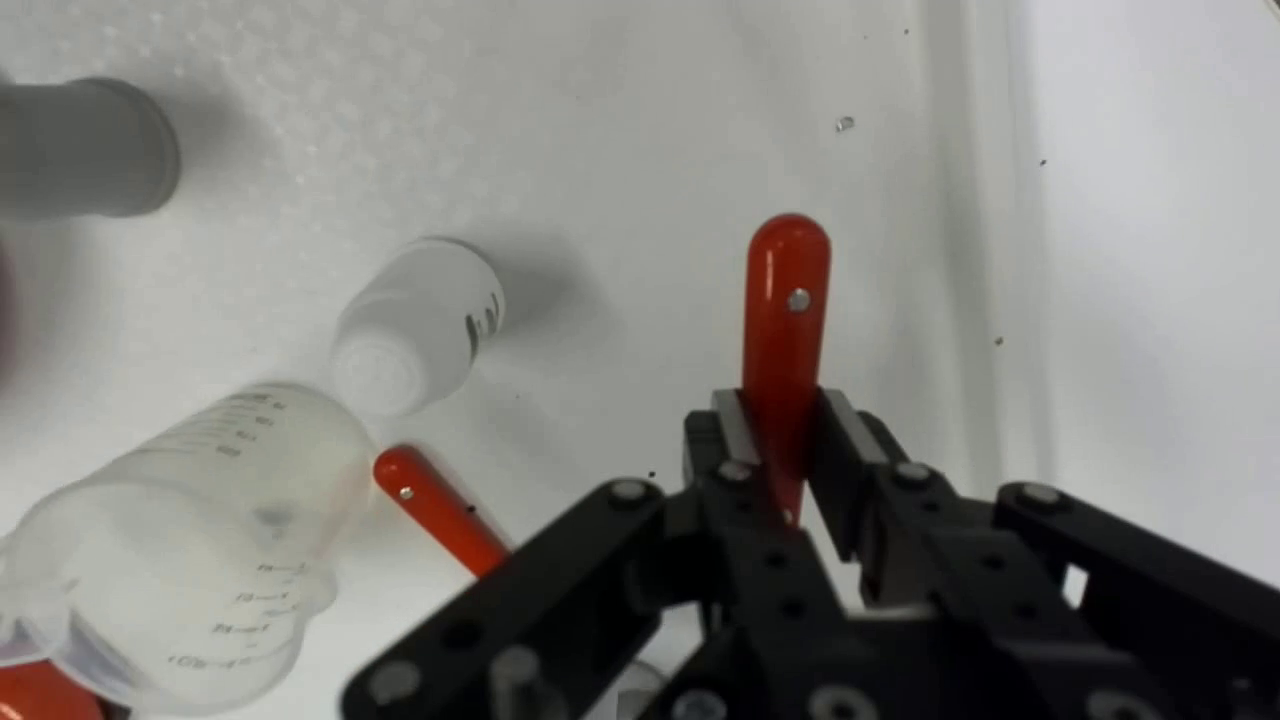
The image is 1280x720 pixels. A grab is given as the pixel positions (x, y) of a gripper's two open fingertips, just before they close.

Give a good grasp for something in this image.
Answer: [[337, 261], [503, 386]]

